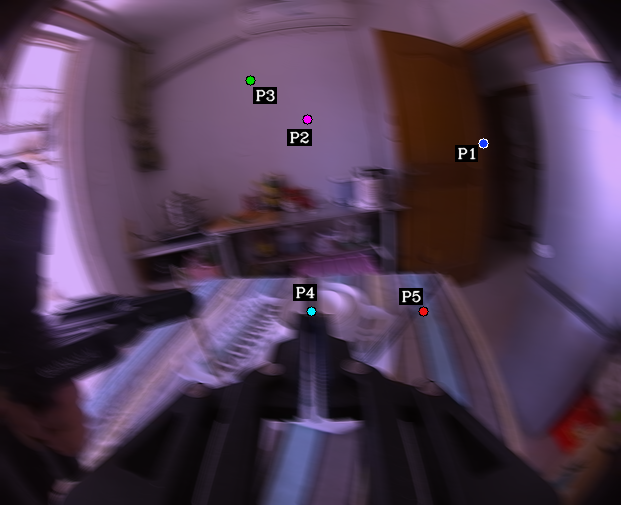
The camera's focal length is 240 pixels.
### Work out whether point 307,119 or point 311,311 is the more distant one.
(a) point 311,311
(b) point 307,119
(b)

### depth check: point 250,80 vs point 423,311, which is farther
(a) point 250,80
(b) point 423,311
(a)

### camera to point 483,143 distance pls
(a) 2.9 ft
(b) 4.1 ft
(b)

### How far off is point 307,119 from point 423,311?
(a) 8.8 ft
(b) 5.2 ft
(b)

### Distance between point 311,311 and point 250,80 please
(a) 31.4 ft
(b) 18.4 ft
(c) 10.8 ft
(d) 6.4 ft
(d)

